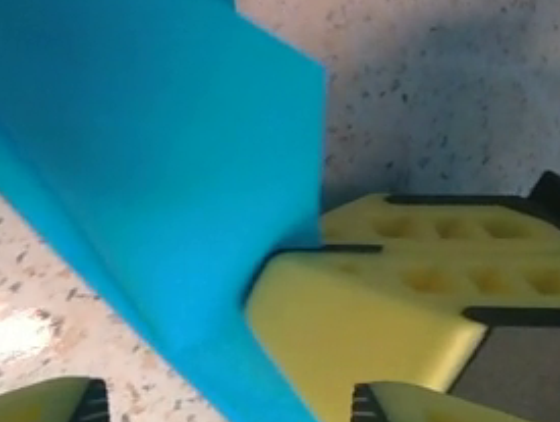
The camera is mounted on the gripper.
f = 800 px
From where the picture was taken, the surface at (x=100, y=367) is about 0.147 m away.
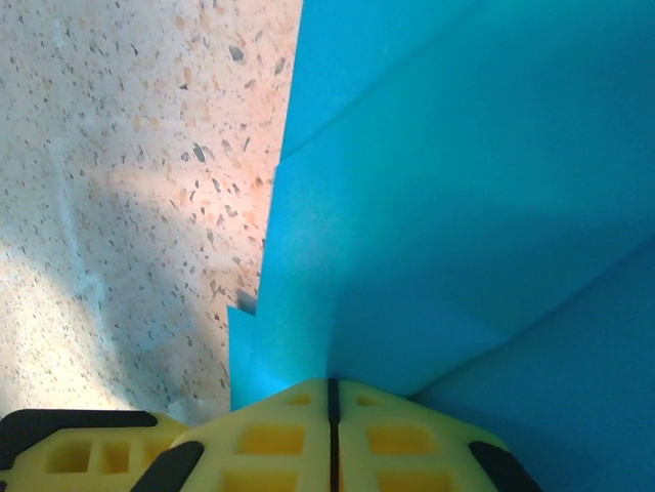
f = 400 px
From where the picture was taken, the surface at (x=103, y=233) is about 0.142 m away.
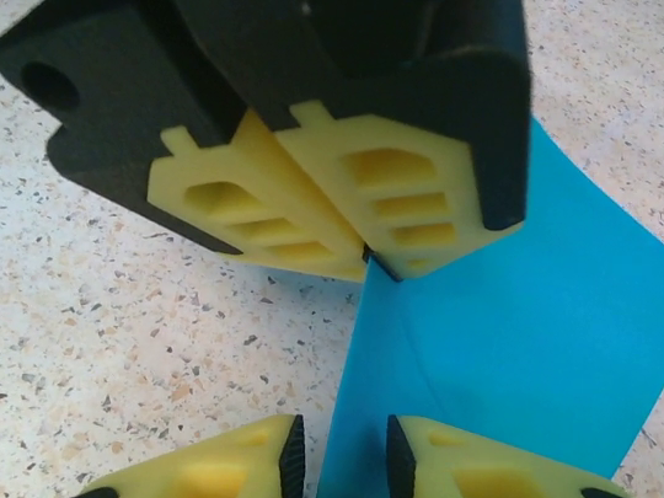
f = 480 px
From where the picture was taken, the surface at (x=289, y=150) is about 0.052 m away.
